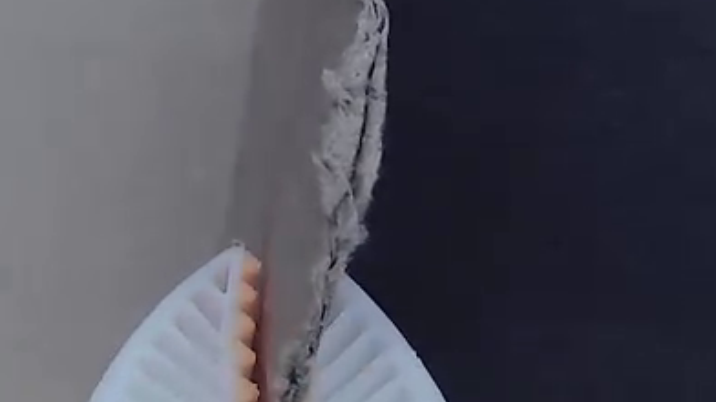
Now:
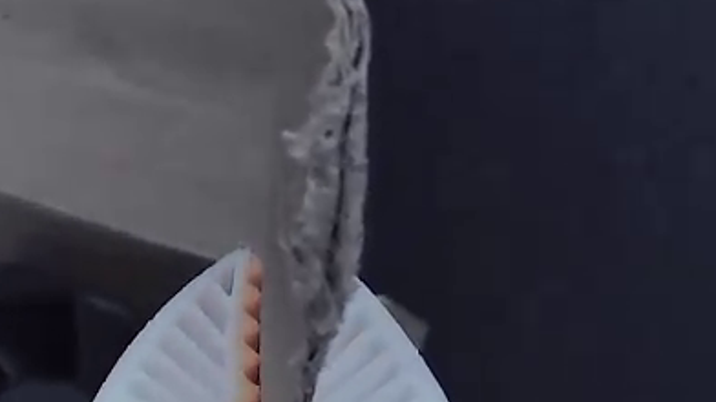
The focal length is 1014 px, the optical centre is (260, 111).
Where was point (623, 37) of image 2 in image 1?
[522, 184]
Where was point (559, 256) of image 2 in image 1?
out of view
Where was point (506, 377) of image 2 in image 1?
out of view
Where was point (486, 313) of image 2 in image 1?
out of view
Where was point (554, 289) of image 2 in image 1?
out of view
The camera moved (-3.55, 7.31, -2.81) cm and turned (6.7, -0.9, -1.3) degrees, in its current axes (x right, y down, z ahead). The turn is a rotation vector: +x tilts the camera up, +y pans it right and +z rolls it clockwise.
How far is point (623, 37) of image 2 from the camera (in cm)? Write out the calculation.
Same point in image 1: (522, 184)
Lens distortion: too large to triangulate
Estimated depth ≈ 28.3 cm
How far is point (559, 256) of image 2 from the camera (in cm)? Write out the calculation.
Same point in image 1: out of view, so can't triangulate
Estimated depth ≈ 26.6 cm
